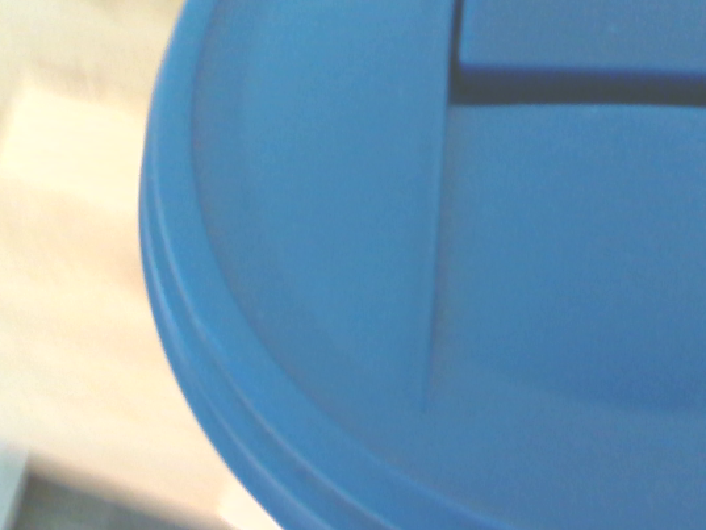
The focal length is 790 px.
Question: From this vantage point, how far off is the surface at <137, 124>?
Answer: 0.478 metres.

Question: Tell me the distance from the camera to the surface at <162, 7>.
Answer: 0.491 metres.

Question: Please estimate how far the surface at <130, 94> lies from the surface at <162, 7>.
Answer: 0.057 metres.

Question: How far does the camera sit from the surface at <225, 510>?
Answer: 0.420 metres.

Question: Guess how far the surface at <99, 94> is from the lens.
Answer: 0.488 metres.

Question: How far is the surface at <0, 203> from me, looking through this camera?
Answer: 0.482 metres.

Question: Compute the depth of the surface at <130, 94> in camera coordinates.
Answer: 0.484 metres.

Question: What's the z-distance of the surface at <72, 396> from the camera?
Answer: 0.448 metres.

